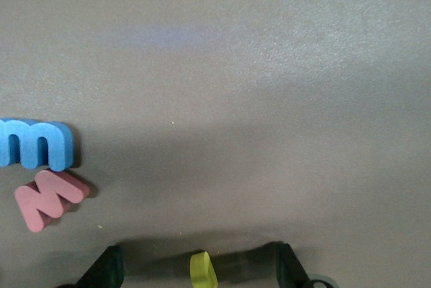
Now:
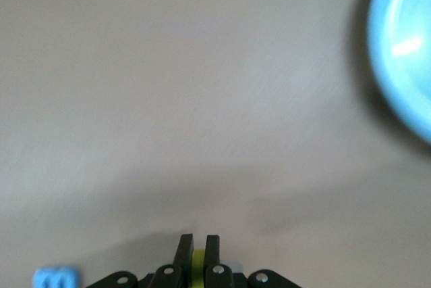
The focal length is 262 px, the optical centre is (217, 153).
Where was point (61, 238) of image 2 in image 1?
[54, 65]
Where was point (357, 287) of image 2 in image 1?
out of view
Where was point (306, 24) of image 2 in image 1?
out of view
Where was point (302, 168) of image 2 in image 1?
out of view
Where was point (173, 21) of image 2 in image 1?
out of view
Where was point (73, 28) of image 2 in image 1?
out of view
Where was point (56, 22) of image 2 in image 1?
out of view
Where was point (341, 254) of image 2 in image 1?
out of view
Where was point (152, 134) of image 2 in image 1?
out of view
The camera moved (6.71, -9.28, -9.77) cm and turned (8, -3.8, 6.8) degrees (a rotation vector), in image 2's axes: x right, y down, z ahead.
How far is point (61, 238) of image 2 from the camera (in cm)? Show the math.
Match in image 1: (54, 65)
Lens distortion: small
With the camera's turn undone = (54, 65) rotated by (-8, 3.8, -6.8) degrees = (75, 124)
Shift in y = 124 − 238 = -114 px
Pixels from centre = 124 − 153 = -29 px
Depth = (focal length × move down − pixels from centre × move ahead) ÷ shift = (262 × (-9.28) − (-29) × (-9.77)) ÷ (-114) = (-2431.36 − 283.33) ÷ (-114) = -2714.69 ÷ (-114) = 23.8 cm
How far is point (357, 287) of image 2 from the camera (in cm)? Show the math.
Match in image 1: out of view, so can't triangulate
Depth ≈ 22.3 cm
